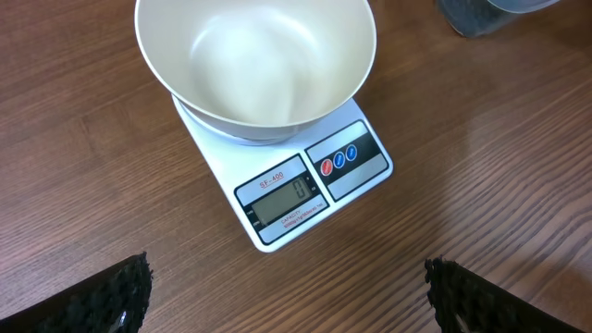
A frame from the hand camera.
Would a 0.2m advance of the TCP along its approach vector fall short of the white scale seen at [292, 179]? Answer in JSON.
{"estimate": false}
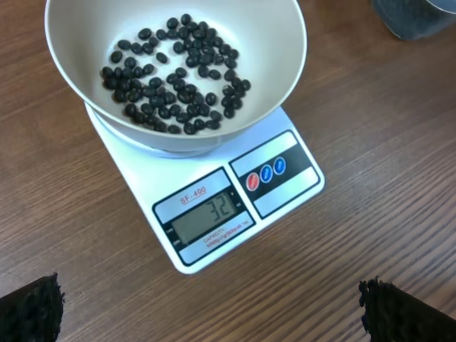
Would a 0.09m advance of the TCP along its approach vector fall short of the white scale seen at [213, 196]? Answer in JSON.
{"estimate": true}
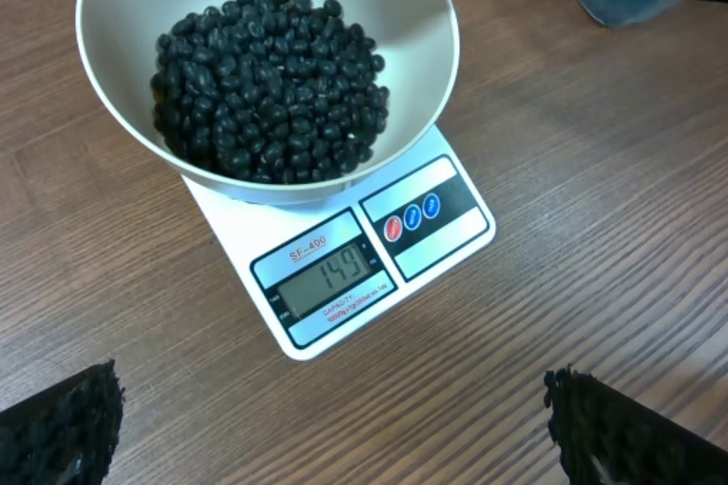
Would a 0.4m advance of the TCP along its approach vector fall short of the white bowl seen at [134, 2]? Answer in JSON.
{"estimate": false}
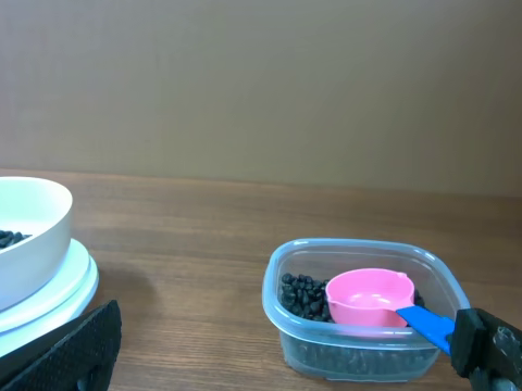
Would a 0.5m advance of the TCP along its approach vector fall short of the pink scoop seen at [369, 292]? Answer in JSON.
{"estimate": false}
